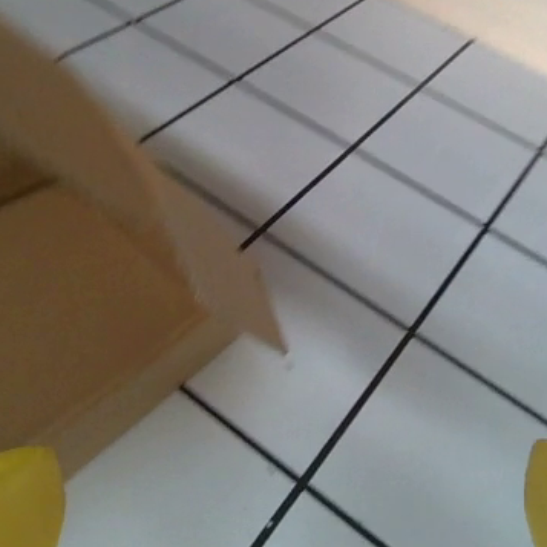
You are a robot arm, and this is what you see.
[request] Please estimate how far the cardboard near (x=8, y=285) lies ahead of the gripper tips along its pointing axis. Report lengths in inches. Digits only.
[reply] 7.4
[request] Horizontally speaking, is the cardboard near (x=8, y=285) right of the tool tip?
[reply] nope
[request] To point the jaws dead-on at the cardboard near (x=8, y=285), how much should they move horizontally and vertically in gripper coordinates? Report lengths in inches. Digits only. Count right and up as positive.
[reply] (-5.3, -2.9)
